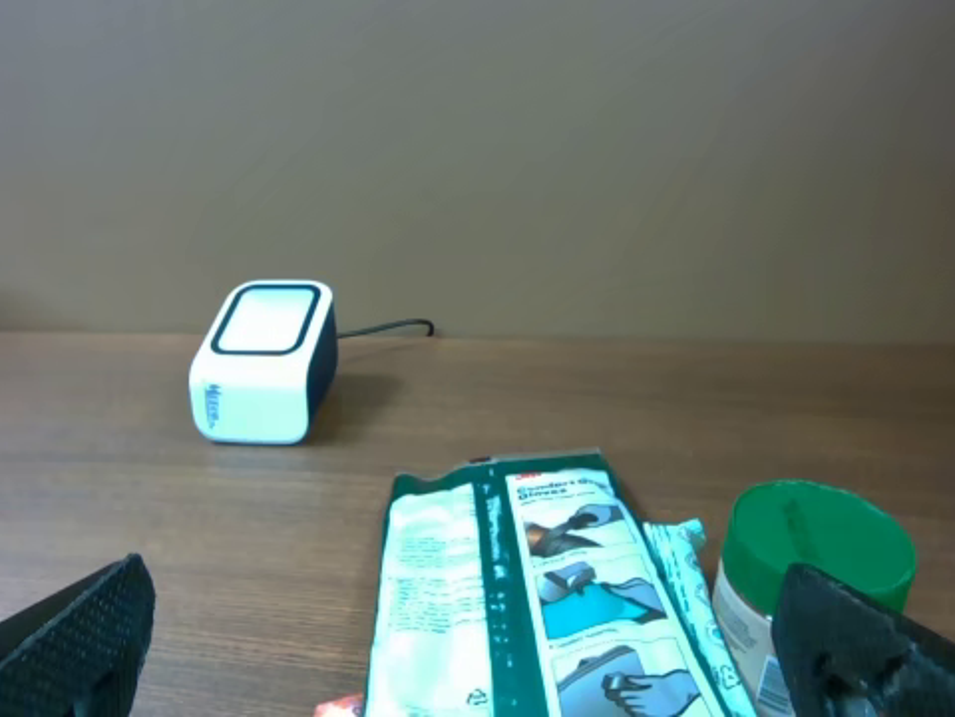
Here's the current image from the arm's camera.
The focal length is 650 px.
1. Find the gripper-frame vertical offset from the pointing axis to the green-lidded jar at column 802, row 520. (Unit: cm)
9.6 cm down.
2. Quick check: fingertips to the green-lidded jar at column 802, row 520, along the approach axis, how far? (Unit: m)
~0.136 m.
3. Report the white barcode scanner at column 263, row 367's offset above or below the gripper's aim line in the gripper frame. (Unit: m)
0.126 m down.
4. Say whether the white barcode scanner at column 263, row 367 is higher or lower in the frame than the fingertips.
Higher.
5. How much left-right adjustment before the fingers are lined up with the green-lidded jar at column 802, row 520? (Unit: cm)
13.5 cm to the right.
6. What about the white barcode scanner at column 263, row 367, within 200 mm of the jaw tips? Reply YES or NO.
NO.
